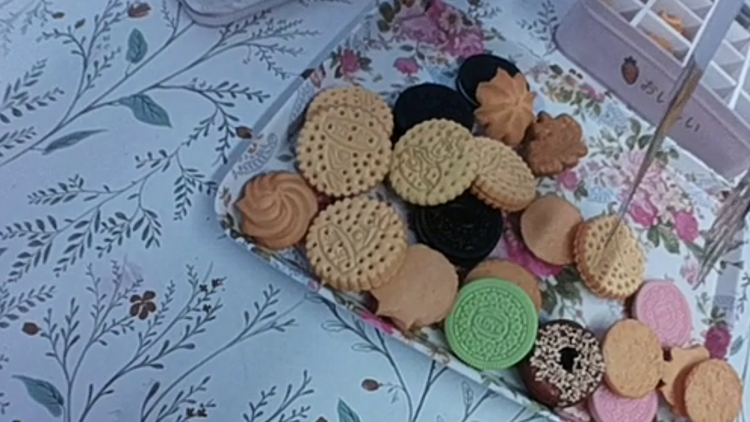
1. open gripper how much for the green cookie at (493, 321)? No need to be exact. Say it as you would aloud.
four centimetres
2. Of the tray at (415, 40) and the green cookie at (493, 321), which sits deeper in the scene?
the tray
